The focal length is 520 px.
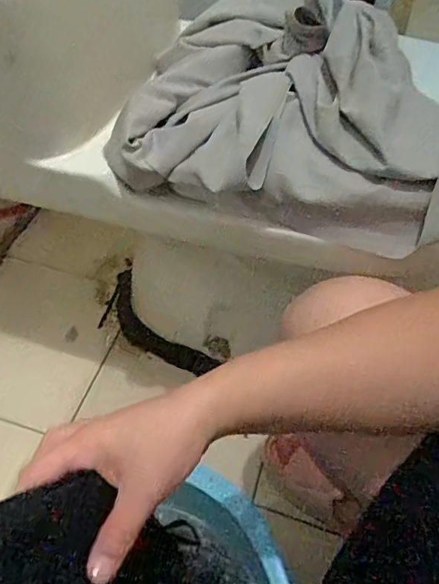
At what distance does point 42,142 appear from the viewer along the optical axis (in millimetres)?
589

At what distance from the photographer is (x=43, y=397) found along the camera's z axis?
87.1 centimetres

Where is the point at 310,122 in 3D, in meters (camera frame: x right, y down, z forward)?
(0.088, -0.165, 0.495)

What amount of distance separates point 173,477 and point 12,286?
2.529 ft

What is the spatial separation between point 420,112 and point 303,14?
0.153 metres

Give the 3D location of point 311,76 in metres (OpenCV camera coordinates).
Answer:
(0.090, -0.214, 0.501)

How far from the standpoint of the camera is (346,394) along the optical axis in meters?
0.351

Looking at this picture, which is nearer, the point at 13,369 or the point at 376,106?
the point at 376,106

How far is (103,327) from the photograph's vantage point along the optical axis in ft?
3.075

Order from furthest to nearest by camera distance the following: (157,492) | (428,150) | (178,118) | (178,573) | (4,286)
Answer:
(4,286), (178,573), (178,118), (428,150), (157,492)

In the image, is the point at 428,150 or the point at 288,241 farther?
the point at 288,241

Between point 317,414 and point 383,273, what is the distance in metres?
0.223

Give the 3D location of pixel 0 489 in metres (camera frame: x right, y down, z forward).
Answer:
(-0.335, 0.301, 0.811)

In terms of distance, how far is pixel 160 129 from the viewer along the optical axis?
51.0 centimetres

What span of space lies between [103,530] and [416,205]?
0.369 m

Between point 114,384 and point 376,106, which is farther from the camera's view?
point 114,384

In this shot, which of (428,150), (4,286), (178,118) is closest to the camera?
(428,150)

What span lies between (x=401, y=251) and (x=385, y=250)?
0.049ft

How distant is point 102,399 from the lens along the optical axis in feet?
2.859

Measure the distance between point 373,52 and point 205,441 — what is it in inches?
16.30

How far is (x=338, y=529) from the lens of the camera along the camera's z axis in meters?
0.734

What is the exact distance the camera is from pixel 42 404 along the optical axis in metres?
0.865

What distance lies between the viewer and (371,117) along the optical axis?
0.481m
